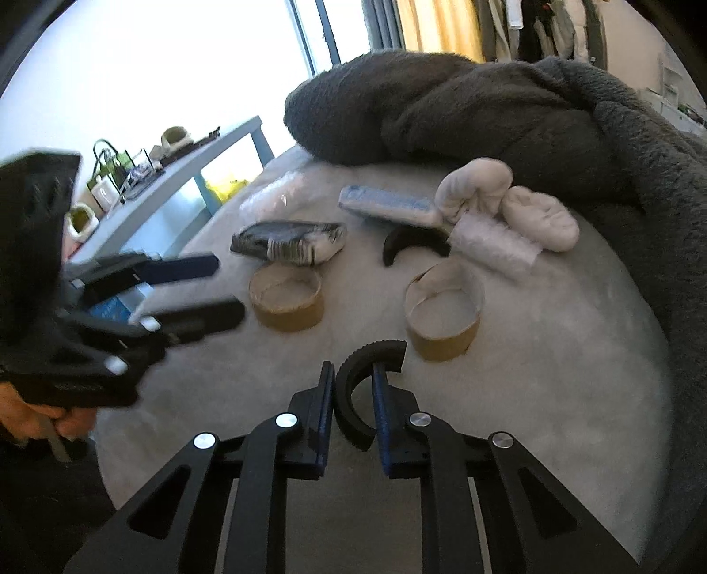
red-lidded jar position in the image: not in the image
the black packet seen at (288, 242) camera distance (cm): 16.2
pixel (254, 285) depth beyond pixel (283, 375) (cm): 2.8
pixel (228, 85) z-depth (cm): 106.2
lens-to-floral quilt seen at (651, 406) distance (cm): no floral quilt visible
